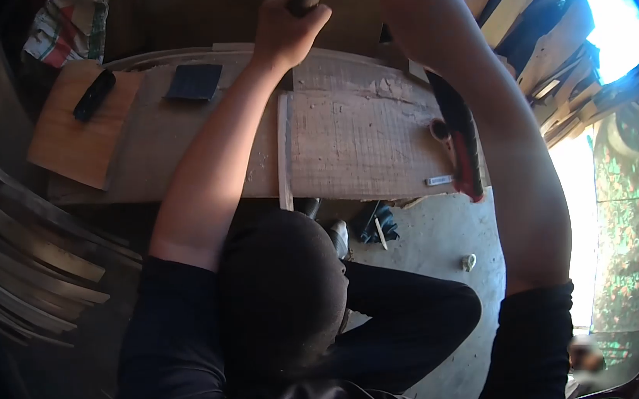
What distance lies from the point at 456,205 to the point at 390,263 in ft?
1.393

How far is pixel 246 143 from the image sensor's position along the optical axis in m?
0.259

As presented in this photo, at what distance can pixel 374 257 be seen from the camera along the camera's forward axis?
2.577ft

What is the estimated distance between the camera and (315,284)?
0.749ft

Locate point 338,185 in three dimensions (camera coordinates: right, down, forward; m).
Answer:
(0.034, -0.025, 0.432)

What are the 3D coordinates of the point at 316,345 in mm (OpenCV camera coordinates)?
(-4, 155, 220)

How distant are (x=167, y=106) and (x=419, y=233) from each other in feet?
2.888

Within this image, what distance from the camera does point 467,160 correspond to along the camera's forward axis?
220 mm

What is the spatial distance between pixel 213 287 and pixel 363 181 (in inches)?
12.84

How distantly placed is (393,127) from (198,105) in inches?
15.64

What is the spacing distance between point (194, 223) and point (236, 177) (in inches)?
2.79

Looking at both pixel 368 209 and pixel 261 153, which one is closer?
pixel 261 153

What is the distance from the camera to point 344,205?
764mm

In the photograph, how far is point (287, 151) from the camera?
0.402 metres

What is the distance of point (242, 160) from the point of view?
0.261 metres

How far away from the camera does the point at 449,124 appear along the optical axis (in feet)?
0.678

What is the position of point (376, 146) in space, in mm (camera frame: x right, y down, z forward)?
(114, -106, 463)

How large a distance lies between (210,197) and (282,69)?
0.168 metres

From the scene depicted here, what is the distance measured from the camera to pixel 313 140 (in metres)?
0.427
